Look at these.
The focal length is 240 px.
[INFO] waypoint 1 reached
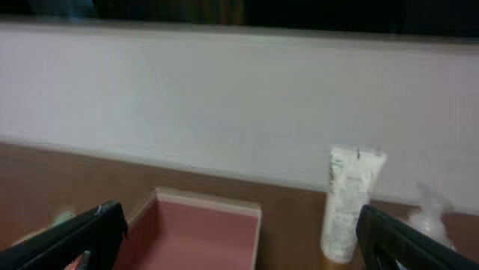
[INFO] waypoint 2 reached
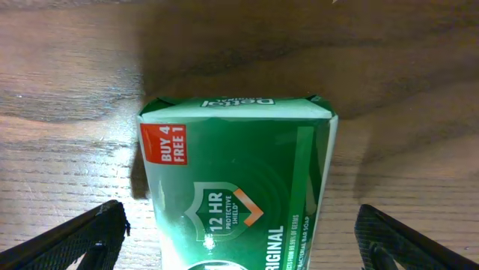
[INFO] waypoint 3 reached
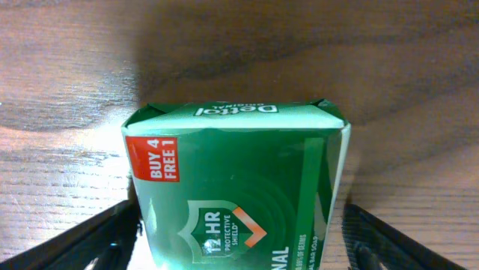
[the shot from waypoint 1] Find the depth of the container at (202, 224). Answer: 43.4 cm
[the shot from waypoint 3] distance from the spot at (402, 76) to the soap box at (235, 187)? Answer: 6.2 cm
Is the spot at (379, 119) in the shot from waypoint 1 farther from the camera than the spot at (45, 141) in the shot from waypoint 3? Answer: yes
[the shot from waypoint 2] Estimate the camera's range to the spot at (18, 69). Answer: 8.4 cm
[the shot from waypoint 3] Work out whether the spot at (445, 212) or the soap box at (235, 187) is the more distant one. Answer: the spot at (445, 212)
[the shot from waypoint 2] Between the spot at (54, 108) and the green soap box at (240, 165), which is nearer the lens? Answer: the green soap box at (240, 165)
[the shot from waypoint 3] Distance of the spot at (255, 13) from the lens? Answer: 6.9 cm
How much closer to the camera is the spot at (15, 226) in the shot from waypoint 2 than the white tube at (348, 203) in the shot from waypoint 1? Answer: 25.1 cm
